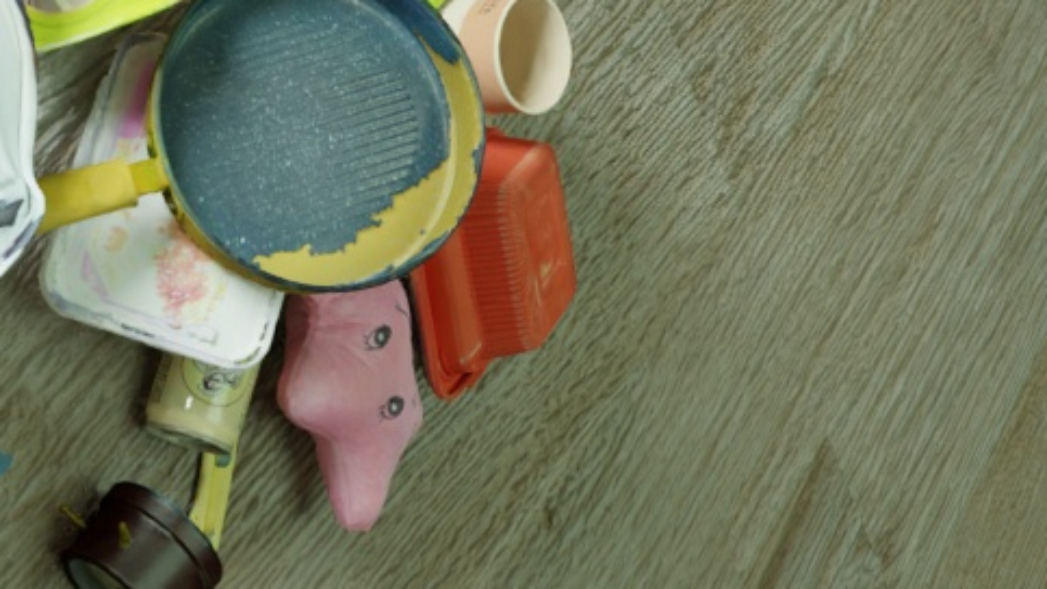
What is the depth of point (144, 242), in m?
1.12
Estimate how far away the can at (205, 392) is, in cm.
119.1
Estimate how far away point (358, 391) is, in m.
1.22
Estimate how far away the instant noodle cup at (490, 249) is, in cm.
135.5
